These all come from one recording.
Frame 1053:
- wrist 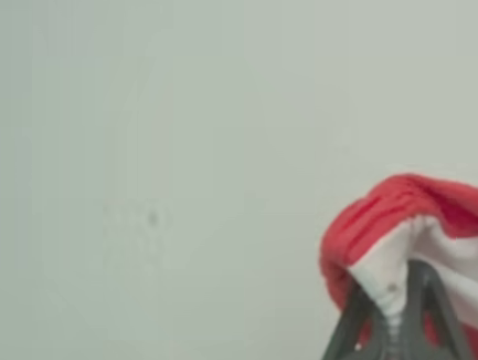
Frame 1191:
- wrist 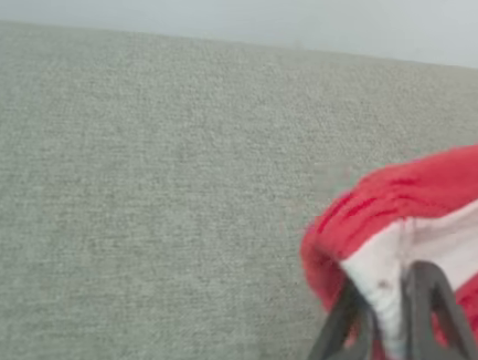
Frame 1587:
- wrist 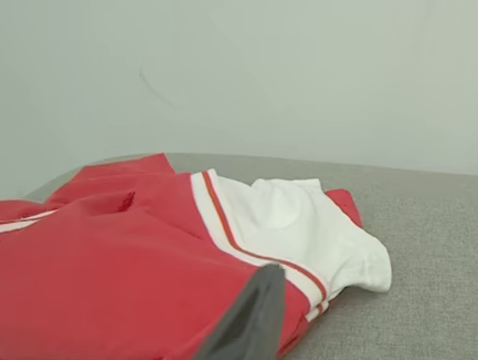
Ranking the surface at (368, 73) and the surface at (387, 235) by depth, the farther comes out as the surface at (368, 73).
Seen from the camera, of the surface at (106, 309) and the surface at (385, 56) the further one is the surface at (385, 56).
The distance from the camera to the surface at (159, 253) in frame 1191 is 16.0 cm.
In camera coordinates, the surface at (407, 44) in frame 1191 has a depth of 46.5 cm.
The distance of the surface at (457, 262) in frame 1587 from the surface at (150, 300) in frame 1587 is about 18.0 cm.
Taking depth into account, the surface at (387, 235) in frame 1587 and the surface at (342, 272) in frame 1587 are 8.6 cm apart.
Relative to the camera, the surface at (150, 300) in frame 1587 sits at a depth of 24.0 cm.
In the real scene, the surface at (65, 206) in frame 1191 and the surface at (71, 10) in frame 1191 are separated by 29.7 cm, point to point.
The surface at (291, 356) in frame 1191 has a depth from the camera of 13.5 cm.
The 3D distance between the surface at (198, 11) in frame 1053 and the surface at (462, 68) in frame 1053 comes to 24.3 cm.
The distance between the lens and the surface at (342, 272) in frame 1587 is 27.0 cm.
